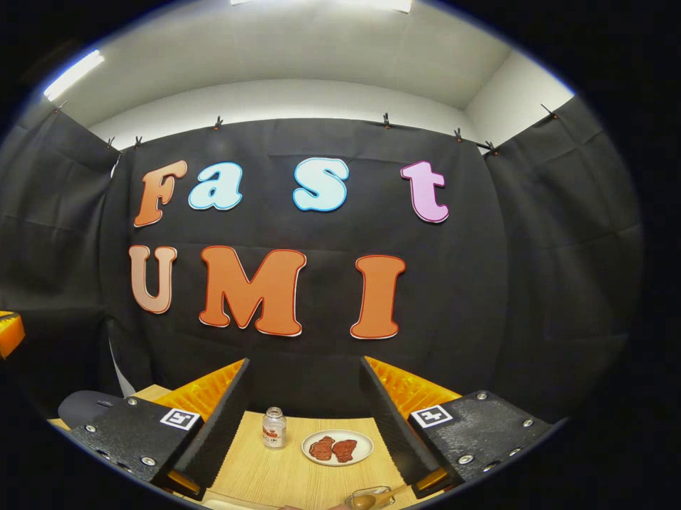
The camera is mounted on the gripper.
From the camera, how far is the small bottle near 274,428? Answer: Approx. 37.8 cm
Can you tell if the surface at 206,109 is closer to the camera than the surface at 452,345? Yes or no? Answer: No
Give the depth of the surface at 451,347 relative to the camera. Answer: Approx. 71.0 cm
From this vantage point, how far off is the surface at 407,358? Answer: Approx. 69.7 cm
